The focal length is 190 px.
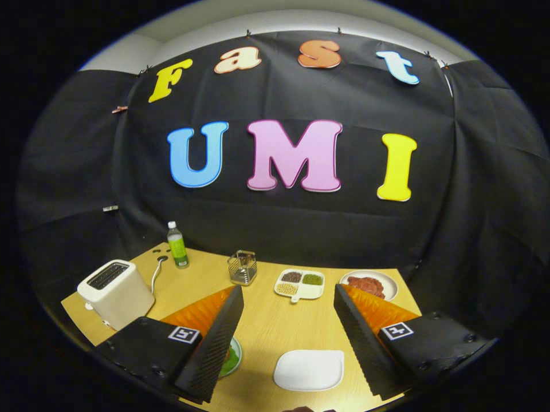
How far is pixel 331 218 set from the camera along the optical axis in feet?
2.39

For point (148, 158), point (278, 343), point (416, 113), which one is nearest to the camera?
point (278, 343)

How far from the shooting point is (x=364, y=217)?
2.311ft

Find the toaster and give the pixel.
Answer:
[116,292]

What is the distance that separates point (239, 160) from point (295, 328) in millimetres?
704

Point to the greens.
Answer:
[232, 357]

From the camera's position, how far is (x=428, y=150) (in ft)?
1.90

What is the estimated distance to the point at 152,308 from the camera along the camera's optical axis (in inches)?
16.14

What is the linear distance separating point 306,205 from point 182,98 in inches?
34.60

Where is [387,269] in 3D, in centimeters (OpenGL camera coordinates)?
(44.5, -29.0, -61.1)

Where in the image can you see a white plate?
(309, 369)

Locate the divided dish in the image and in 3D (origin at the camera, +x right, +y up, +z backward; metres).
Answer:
[300, 284], at (0.081, -0.301, -0.571)

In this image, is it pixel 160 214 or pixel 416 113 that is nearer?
pixel 416 113

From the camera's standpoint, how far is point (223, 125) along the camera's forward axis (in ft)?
2.35

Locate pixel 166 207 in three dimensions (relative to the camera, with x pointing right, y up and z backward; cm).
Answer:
(-57.6, -0.2, -87.7)

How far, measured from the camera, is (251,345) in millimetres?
325

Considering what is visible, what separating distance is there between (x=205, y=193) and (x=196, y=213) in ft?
0.41

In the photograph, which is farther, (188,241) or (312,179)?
(188,241)

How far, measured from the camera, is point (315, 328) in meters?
0.38

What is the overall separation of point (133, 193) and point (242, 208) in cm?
74.1

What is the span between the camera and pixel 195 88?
70.0cm
